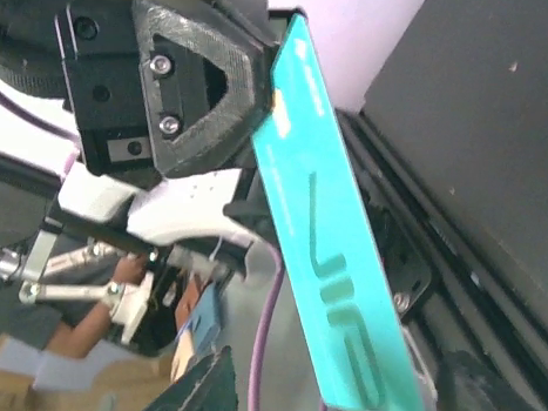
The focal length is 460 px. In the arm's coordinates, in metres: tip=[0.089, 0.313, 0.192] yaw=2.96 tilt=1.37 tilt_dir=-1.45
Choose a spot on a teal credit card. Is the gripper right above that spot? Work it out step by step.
Teal credit card: at (358, 350)
Where the gripper would land: (363, 384)
Error right in the image ~ 0.003 m
Error up in the image ~ 0.006 m
Image right, in the arm's axes = (cos(yaw), sin(yaw)) = (cos(2.96), sin(2.96)) = (-0.984, 0.181)
Image up, in the arm's axes = (-sin(yaw), cos(yaw)) = (-0.181, -0.984)
Move = error right * image right + error up * image up = 0.003 * (-0.984, 0.181) + 0.006 * (-0.181, -0.984) = (-0.004, -0.005) m
Goal = tip + move = (0.089, 0.313) + (-0.004, -0.005) = (0.085, 0.308) m
Distance to move = sqrt((-0.004)**2 + (-0.005)**2) = 0.006 m
Lined up (within 0.02 m)? 0.006 < 0.02, so yes
